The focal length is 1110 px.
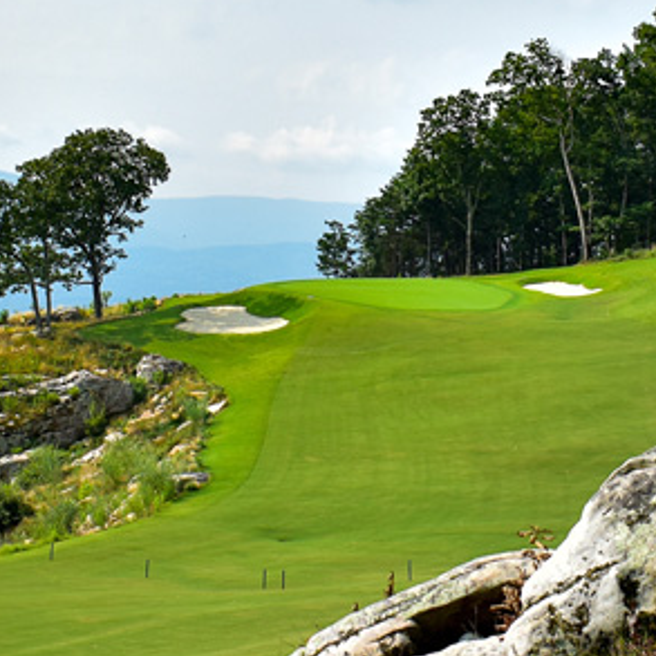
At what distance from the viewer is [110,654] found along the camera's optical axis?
15.6m

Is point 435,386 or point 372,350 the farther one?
point 372,350

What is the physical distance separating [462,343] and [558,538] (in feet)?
73.5

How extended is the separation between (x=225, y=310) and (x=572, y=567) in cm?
4916

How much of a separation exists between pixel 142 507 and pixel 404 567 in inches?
497

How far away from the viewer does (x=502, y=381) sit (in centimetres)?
3766

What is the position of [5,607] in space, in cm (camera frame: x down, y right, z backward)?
(489, -569, -1980)

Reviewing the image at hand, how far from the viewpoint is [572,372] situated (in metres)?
37.6

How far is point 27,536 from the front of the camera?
3362 centimetres

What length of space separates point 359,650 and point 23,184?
5386cm

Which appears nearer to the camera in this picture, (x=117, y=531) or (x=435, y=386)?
(x=117, y=531)

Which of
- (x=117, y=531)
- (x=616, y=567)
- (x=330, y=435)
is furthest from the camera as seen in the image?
(x=330, y=435)

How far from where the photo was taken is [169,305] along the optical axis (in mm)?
61811

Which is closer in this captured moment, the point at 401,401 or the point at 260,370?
the point at 401,401

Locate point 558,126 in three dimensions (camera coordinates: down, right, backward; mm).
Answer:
(-13928, 15798, -76216)

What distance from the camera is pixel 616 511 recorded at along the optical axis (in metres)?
9.83

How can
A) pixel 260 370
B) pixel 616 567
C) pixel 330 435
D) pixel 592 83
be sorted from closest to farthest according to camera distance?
pixel 616 567
pixel 330 435
pixel 260 370
pixel 592 83

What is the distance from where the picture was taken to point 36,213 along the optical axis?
60077mm

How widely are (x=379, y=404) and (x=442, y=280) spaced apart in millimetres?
28353

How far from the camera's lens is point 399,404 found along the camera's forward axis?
122 ft

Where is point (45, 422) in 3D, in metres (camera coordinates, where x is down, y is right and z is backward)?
(3.61, -11.01, -43.16)

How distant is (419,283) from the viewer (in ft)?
210

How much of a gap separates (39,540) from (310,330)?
21464mm
